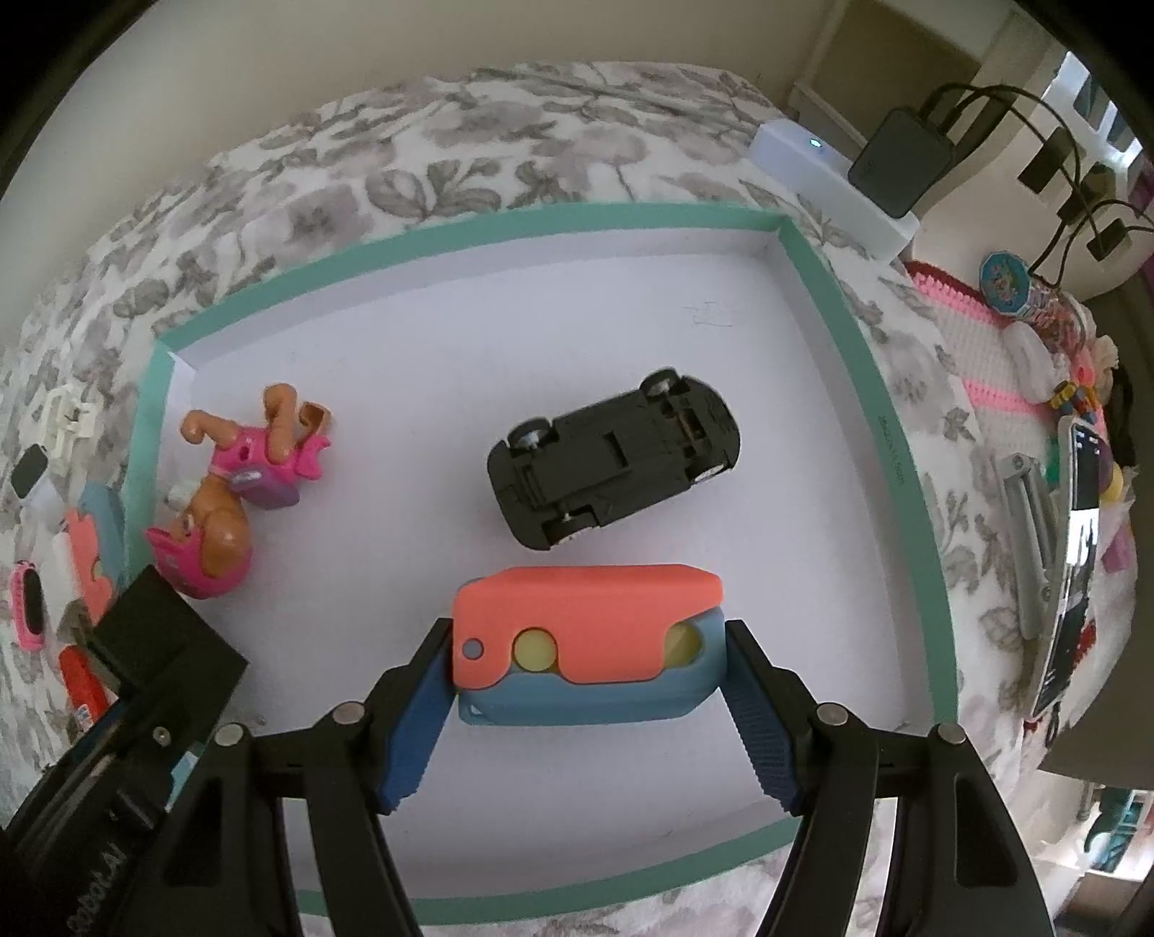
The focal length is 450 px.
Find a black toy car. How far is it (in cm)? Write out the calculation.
Position in the image: (606, 460)
Opposite edges: (592, 405), (637, 510)
Apparent size = √((637 − 592)² + (510 − 405)²) = 114 px
Actual size ≈ 3.3 cm
Depth = focal length × actual size ÷ apparent size = 450 × 3.3 ÷ 114 = 13.0 cm
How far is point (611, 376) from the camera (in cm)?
15.8
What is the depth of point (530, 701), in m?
0.098
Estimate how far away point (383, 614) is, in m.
0.132
